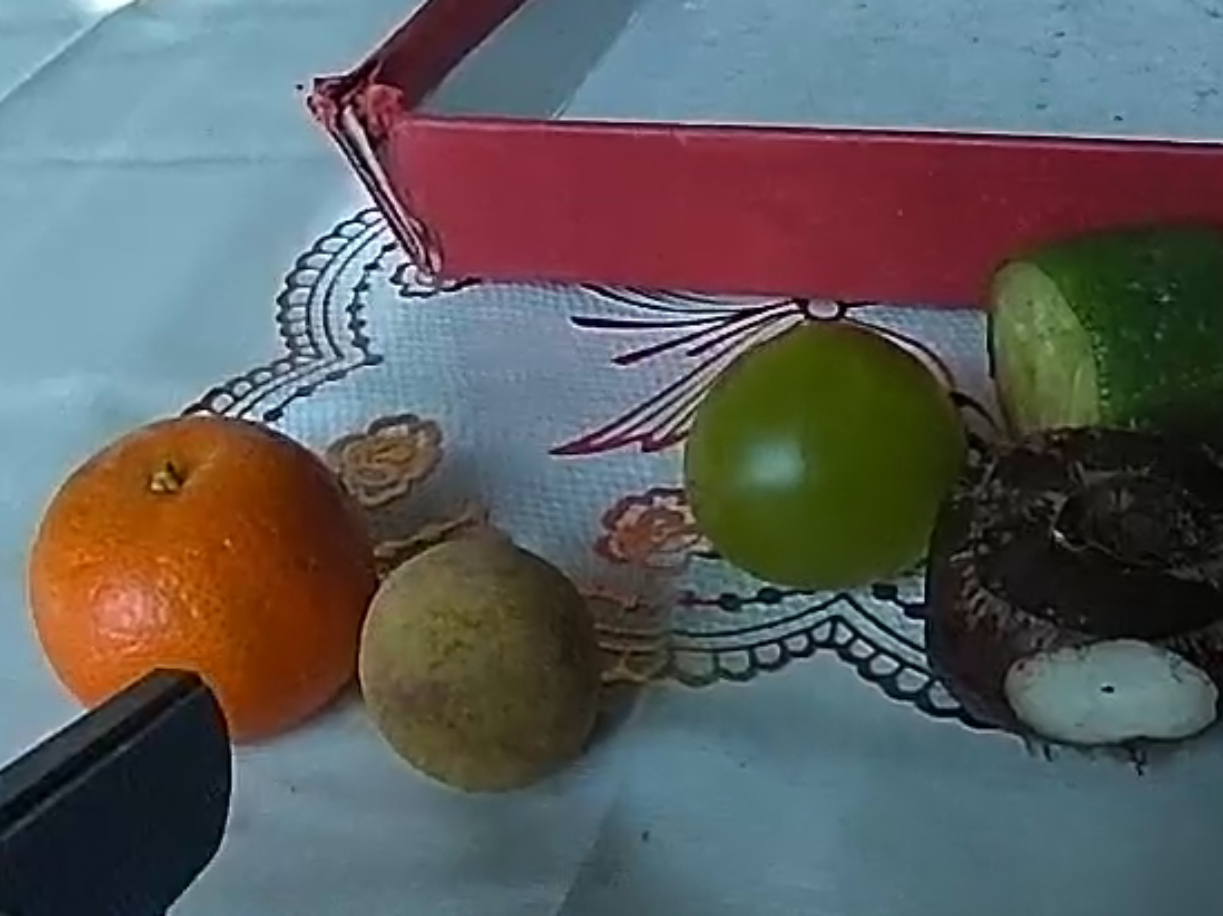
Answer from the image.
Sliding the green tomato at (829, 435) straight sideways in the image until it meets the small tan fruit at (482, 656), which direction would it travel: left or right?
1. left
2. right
1
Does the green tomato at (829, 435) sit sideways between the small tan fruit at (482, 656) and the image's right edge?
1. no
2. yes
2
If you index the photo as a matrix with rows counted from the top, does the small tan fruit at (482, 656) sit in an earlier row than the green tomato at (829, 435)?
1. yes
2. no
2
